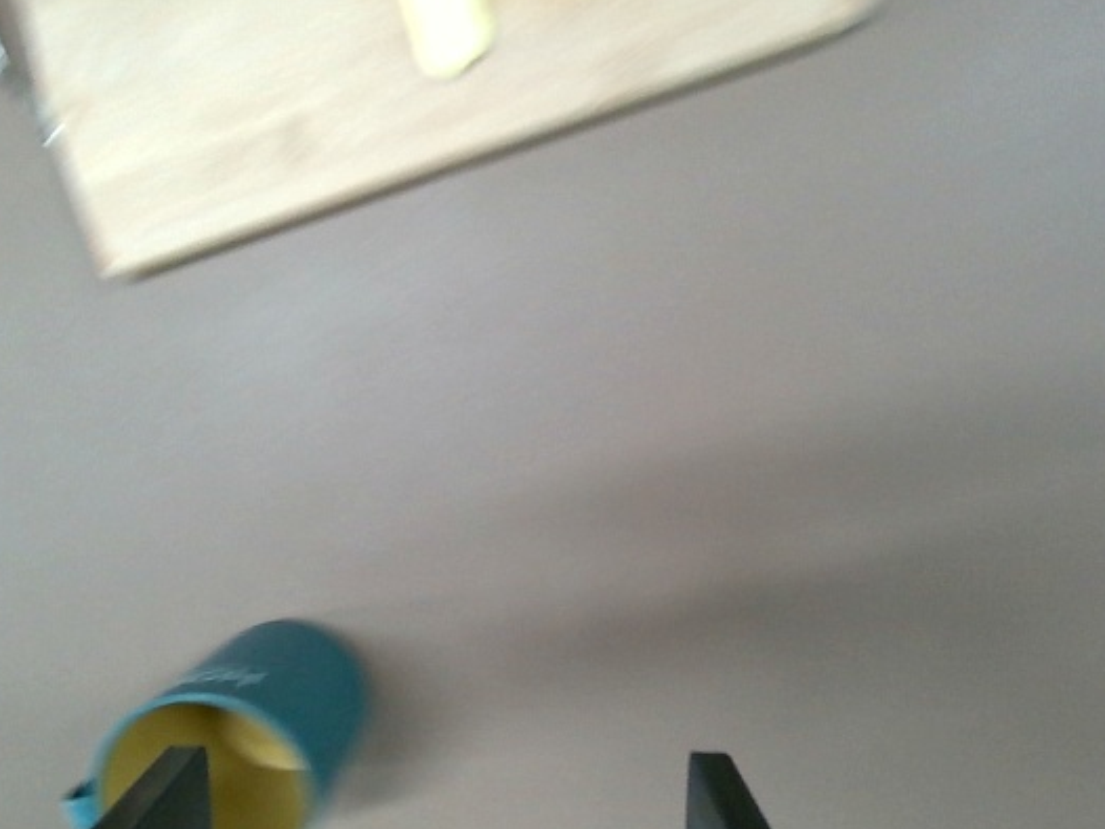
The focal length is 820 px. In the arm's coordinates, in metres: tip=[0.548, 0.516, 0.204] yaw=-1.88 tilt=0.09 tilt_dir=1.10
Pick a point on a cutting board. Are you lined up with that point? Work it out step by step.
Cutting board: at (227, 103)
Going straight down, the gripper lands at: (524, 559)
Offset right in the image ≈ -0.123 m
Offset up in the image ≈ 0.199 m
Image right, in the arm's axes = (cos(yaw), sin(yaw)) = (cos(-1.88), sin(-1.88)) = (-0.304, -0.953)
Image up, in the arm's axes = (-sin(yaw), cos(yaw)) = (0.953, -0.304)
Move = offset right × image right + offset up × image up = -0.123 × (-0.304, -0.953) + 0.199 × (0.953, -0.304) = (0.227, 0.057) m
New position = tip + move = (0.548, 0.516) + (0.227, 0.057) = (0.775, 0.573) m
Distance to move = √(0.227² + 0.057²) = 0.234 m
Lined up (within 0.02 m)? 0.234 ≥ 0.02, so no
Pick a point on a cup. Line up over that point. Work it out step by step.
Cup: at (276, 702)
Going straight down, the gripper lands at: (524, 559)
Offset right in the image ≈ -0.087 m
Offset up in the image ≈ -0.038 m
Image right, in the arm's axes = (cos(yaw), sin(yaw)) = (cos(-1.88), sin(-1.88)) = (-0.304, -0.953)
Image up, in the arm's axes = (-sin(yaw), cos(yaw)) = (0.953, -0.304)
Move = offset right × image right + offset up × image up = -0.087 × (-0.304, -0.953) + (-0.038) × (0.953, -0.304) = (-0.010, 0.094) m
New position = tip + move = (0.548, 0.516) + (-0.010, 0.094) = (0.538, 0.610) m
Distance to move = √((-0.010)² + 0.094²) = 0.095 m
Lined up before the move (within 0.02 m)? 0.095 ≥ 0.02, so no
